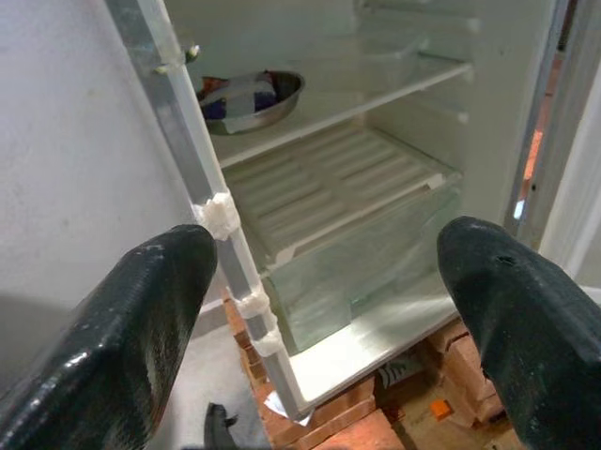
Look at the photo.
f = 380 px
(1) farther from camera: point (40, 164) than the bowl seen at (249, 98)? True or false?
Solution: true
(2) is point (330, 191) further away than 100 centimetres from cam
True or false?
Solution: false
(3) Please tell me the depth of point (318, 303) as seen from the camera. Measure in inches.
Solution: Somewhere near 25.0 inches.
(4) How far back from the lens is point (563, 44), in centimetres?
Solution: Looks like 42.3 centimetres.
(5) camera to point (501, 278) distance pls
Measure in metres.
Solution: 0.071 metres from the camera.
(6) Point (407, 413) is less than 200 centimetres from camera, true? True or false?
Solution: true
